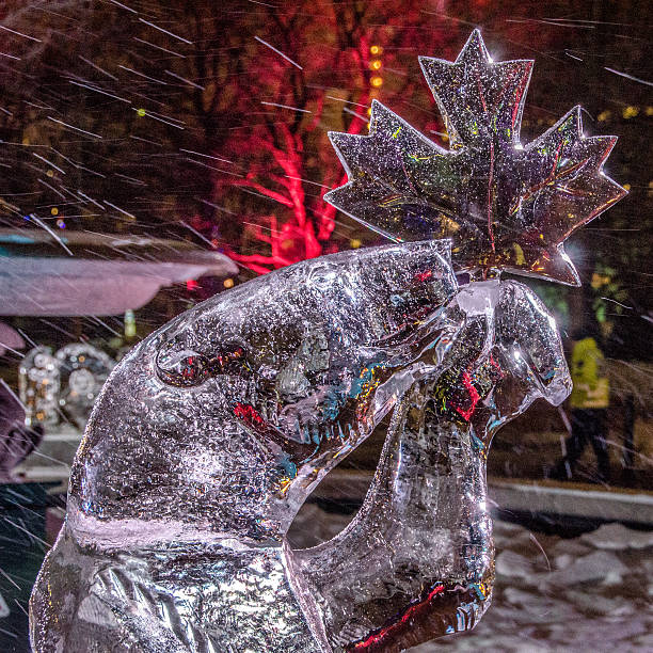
| the carved maple leaf observed depth | 1.24 metres |
| the surface at (490, 70) depth | 1.26 metres |
| the ice sculpture located at (312, 404) depth (from camera) | 1.09 metres |
| camera-to-surface at (448, 170) distance | 1.25 metres |
| the ice sculpture located at (312, 404) → the carved maple leaf located at (478, 173) length | 0.37 metres |
| distance from camera to the surface at (257, 455) | 1.11 metres |
